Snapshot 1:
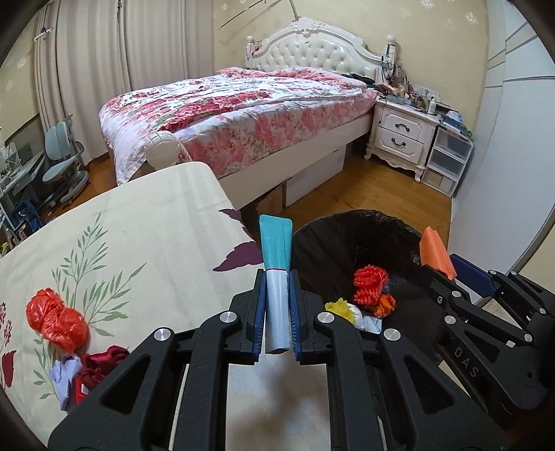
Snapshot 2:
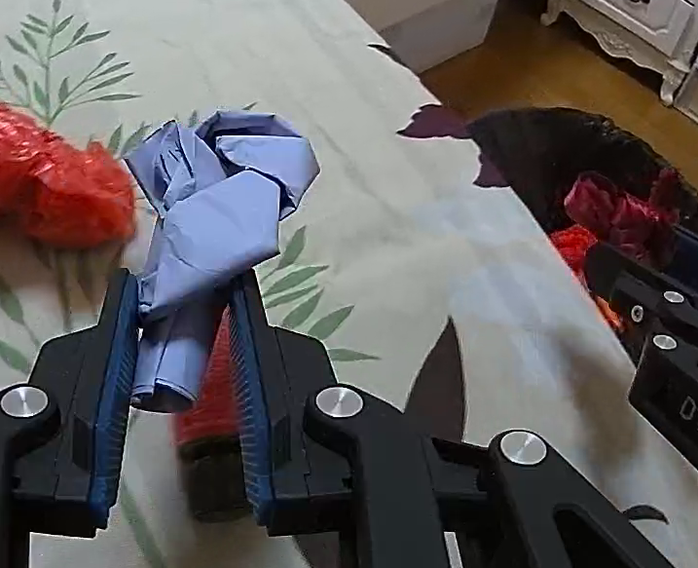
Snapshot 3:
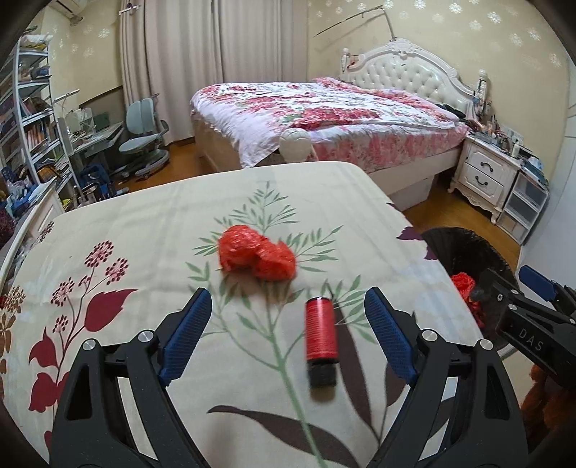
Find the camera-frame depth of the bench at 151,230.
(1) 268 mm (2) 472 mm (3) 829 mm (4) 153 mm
1
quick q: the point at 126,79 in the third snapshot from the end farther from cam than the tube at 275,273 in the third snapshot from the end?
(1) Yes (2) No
1
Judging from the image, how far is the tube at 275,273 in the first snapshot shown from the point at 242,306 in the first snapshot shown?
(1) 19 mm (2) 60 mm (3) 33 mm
3
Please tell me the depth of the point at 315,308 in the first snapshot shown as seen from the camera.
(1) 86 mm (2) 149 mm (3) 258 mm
1
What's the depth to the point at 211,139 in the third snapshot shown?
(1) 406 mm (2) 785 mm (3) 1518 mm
3
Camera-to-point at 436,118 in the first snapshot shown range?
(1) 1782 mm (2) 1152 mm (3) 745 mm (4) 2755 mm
2
